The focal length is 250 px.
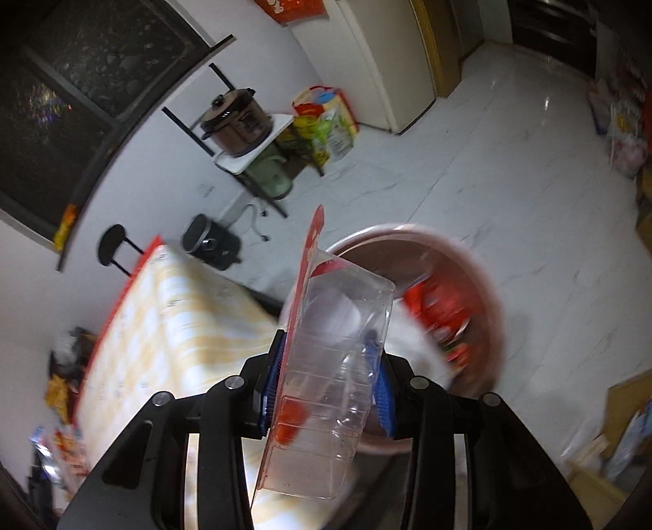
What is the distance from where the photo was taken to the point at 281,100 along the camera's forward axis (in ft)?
4.14

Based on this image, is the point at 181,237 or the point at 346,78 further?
the point at 181,237

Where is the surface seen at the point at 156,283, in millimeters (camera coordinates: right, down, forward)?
(-325, 23, 407)

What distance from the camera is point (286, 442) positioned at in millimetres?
81

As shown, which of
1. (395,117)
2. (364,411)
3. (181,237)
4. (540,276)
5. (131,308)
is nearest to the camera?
(364,411)

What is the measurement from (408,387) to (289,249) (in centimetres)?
121.6

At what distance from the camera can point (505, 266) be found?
0.80 meters

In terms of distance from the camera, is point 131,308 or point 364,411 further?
point 131,308

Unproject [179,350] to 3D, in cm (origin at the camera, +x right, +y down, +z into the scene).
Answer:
(-19.5, 10.6, 28.5)

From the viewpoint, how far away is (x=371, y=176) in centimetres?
122.2

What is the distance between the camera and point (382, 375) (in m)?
0.09

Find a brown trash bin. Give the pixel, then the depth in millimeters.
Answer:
(468, 294), 277 millimeters

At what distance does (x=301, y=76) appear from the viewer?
1.23 meters

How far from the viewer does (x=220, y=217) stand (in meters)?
1.48

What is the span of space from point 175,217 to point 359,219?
104.3 centimetres

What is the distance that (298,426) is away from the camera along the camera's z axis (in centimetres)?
8.4

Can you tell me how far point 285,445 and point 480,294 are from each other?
248mm

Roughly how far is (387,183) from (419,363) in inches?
41.43

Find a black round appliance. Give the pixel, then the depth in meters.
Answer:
(210,242), 1.219 meters
